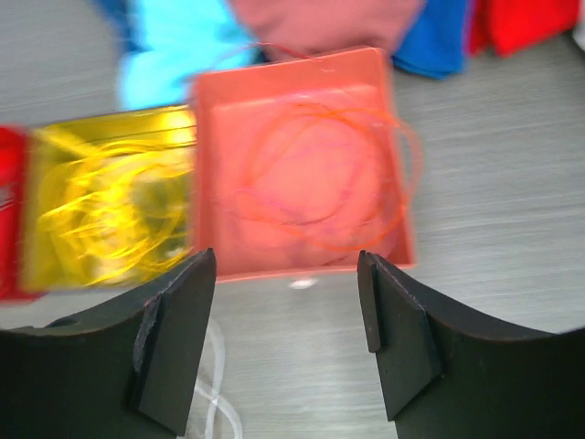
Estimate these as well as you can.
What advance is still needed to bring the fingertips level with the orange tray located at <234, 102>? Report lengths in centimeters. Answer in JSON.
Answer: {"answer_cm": 26.5}
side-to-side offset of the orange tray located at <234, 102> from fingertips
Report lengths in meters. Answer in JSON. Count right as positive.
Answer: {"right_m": -0.063}
